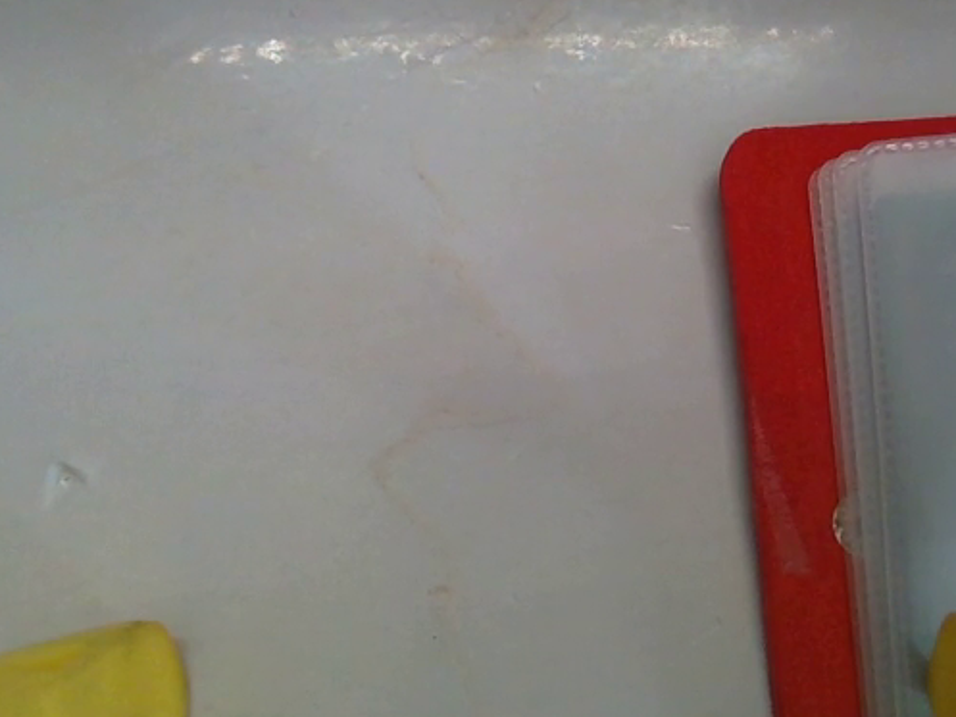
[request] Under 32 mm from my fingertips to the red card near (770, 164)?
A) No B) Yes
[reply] A
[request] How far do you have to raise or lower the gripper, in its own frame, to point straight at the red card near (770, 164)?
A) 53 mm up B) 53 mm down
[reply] A
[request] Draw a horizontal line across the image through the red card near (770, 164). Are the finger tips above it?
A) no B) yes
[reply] A
